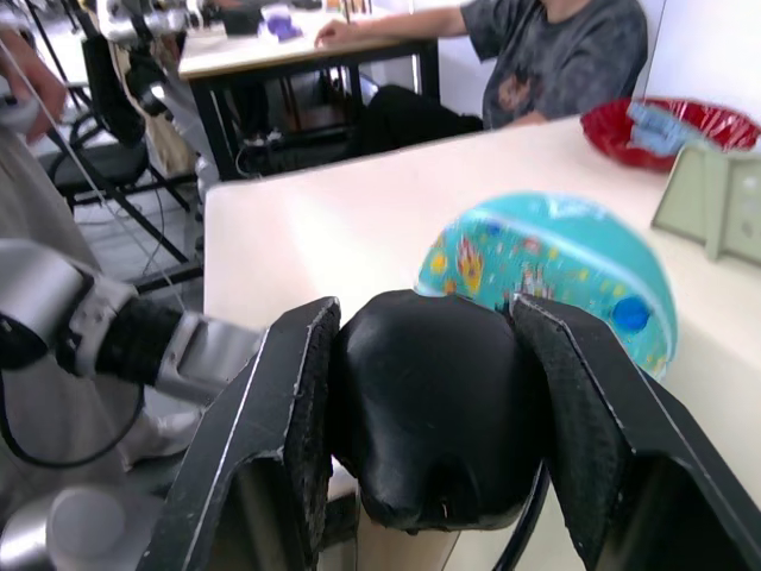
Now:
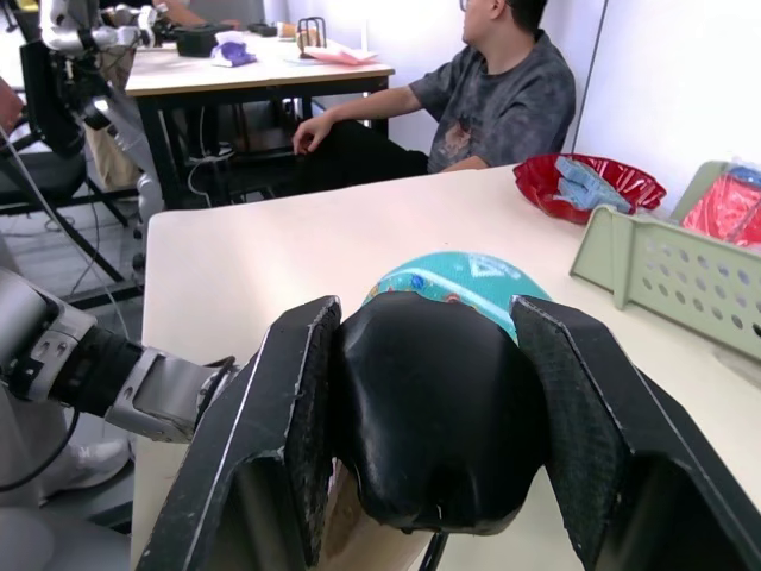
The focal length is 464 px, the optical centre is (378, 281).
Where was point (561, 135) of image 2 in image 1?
[631, 82]
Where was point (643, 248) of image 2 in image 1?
[743, 190]
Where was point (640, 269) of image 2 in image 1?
[739, 214]
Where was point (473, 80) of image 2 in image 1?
[532, 27]
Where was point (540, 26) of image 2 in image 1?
out of view
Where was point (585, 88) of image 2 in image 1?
[658, 27]
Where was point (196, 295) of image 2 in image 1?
[251, 265]
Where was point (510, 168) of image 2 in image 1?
[576, 118]
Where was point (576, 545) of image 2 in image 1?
on the gripper
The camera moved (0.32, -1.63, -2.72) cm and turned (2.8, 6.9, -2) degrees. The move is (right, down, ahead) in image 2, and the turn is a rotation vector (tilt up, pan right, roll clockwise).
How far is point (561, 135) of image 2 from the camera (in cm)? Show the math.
In image 1: (631, 82)
Lens distortion: small
Without the rotation = (631, 82) rotated by (-2.8, -6.9, 2) degrees = (565, 126)
Disparity in y = 126 − 135 = -9 px, too small to triangulate
Depth ≈ 100.5 cm
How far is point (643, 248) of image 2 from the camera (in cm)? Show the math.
In image 1: (743, 190)
Lens distortion: too large to triangulate
Depth ≈ 49.5 cm
